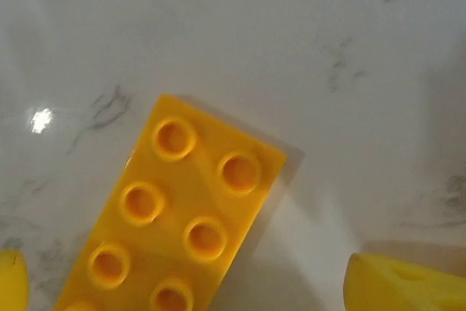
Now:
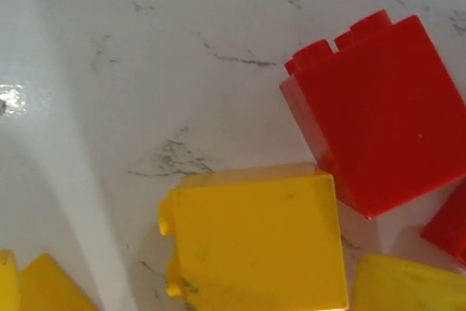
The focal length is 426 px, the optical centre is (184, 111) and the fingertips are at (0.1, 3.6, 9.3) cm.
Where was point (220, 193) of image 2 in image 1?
out of view
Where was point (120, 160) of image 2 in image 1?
[384, 211]
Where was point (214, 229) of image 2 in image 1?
out of view
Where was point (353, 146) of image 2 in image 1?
out of view
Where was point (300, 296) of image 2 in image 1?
out of view
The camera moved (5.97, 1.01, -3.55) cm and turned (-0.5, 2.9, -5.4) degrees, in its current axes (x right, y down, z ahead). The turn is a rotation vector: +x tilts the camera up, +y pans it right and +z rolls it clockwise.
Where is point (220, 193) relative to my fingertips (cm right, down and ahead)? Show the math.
In image 1: out of view, so can't triangulate
Depth ≈ 10.1 cm
Right of the camera = (x - centre x) × depth / focal length = (220 - 184) × 10.1 / 426 = 0.9 cm
Down from the camera = (y - centre y) × depth / focal length = (193 - 111) × 10.1 / 426 = 1.9 cm
From the fingertips = (right, down, depth) - fingertips = (0.9, 1.9, 10.1) - (0.1, 3.6, 9.3) = (0.8, -1.7, 0.8) cm
Would the fingertips close on that exact spot? maybe
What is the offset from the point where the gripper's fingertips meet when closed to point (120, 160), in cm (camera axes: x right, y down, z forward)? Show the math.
In image 1: (384, 211)
Lens distortion: small
Without the rotation = (384, 211) rotated by (0.5, -2.9, 5.4) degrees = (348, 222)
Parallax in x = 348 - 120 = 228 px
Pixels from centre = 348 - 184 = 164 px
Depth = (focal length × move right - pixels from centre × move ahead) / parallax = (426 × 5.97 - 164 × (-3.55)) / 228 = (2543.22 - (-582.2)) / 228 = 3125.42 / 228 = 13.7 cm
Right of the camera = (x - centre x) × depth / focal length = (120 - 184) × 13.7 / 426 = -2.1 cm
Down from the camera = (y - centre y) × depth / focal length = (160 - 111) × 13.7 / 426 = 1.6 cm
From the fingertips = (right, down, depth) - fingertips = (-2.1, 1.6, 13.7) - (0.1, 3.6, 9.3) = (-2.2, -2.0, 4.4) cm
Would the fingertips close on that exact spot? no
